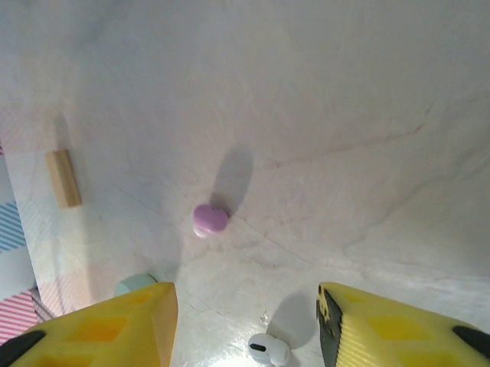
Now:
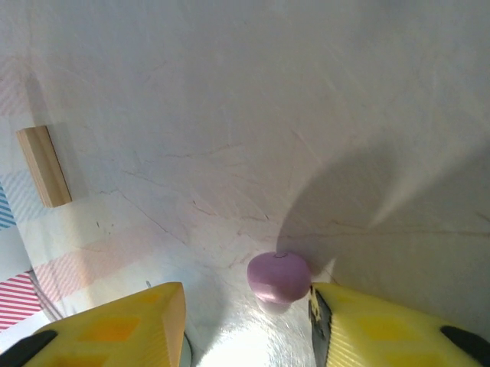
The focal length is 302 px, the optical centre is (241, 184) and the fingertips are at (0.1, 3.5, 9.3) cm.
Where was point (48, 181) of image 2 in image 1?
[65, 187]
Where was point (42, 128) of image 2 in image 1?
[64, 151]
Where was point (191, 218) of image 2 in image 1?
[161, 193]
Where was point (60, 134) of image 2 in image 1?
[77, 155]
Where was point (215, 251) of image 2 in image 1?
[174, 211]
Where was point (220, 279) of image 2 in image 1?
[177, 230]
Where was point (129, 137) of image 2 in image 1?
[125, 148]
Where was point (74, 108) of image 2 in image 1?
[90, 134]
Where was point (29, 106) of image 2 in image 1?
[55, 137]
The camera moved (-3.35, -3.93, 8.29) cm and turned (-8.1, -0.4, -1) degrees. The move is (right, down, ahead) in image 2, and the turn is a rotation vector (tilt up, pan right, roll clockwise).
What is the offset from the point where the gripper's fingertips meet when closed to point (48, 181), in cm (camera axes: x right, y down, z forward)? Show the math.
Same point in image 1: (65, 187)
Lens distortion: small
Without the rotation = (65, 187) rotated by (8.1, 0.4, 1) degrees = (67, 141)
Disparity in y = 141 − 181 = -40 px
Pixels from centre = 141 − 184 = -43 px
Depth = (focal length × move down − pixels from centre × move ahead) / disparity = (302 × (-3.93) − (-43) × 8.29) / (-40) = (-1186.86 − (-356.47)) / (-40) = -830.39 / (-40) = 20.8 cm
Right of the camera = (x − centre x) × depth / focal length = (48 − 241) × 20.8 / 302 = -13.3 cm
Down from the camera = (y − centre y) × depth / focal length = (181 − 184) × 20.8 / 302 = -0.2 cm
From the fingertips = (right, down, depth) − fingertips = (-13.3, -0.2, 20.8) − (0.1, 3.5, 9.3) = (-13.4, -3.7, 11.5) cm
Between the fingers? no
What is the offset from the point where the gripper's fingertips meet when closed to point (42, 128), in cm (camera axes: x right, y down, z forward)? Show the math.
Same point in image 1: (64, 151)
Lens distortion: small
Without the rotation = (64, 151) rotated by (8.1, 0.4, 1) degrees = (63, 104)
Disparity in y = 104 − 128 = -24 px
Pixels from centre = 104 − 184 = -80 px
Depth = (focal length × move down − pixels from centre × move ahead) / disparity = (302 × (-3.93) − (-80) × 8.29) / (-24) = (-1186.86 − (-663.2)) / (-24) = -523.66 / (-24) = 21.8 cm
Right of the camera ≈ -14.6 cm
Down from the camera ≈ -4.1 cm
From the fingertips = (right, down, depth) − fingertips = (-14.6, -4.1, 21.8) − (0.1, 3.5, 9.3) = (-14.7, -7.6, 12.5) cm
Between the fingers? no
